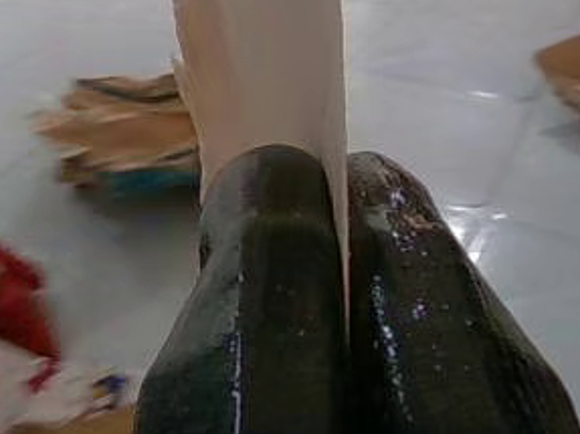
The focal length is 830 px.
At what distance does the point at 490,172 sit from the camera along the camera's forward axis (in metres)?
0.354

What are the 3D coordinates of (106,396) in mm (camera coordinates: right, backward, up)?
(-52, -236, -50)

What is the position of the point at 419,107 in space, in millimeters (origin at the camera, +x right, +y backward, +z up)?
(65, -414, 56)

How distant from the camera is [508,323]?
0.229 feet

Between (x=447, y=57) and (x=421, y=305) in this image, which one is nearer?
(x=421, y=305)

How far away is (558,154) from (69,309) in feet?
0.707

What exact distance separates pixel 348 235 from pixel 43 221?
295 millimetres

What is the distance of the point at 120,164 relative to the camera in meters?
0.312

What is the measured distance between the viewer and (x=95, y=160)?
312mm

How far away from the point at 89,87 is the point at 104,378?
0.611 ft

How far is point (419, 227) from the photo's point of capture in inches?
3.01

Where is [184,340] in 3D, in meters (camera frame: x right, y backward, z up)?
(-0.009, -0.068, -0.010)

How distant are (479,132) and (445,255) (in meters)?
0.325

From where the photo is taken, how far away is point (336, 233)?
0.078 metres

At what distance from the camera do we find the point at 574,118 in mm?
390

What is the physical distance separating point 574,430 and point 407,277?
17 millimetres

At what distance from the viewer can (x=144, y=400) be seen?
2.62 inches

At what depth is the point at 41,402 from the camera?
0.766 feet

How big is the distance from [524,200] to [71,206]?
19.1cm
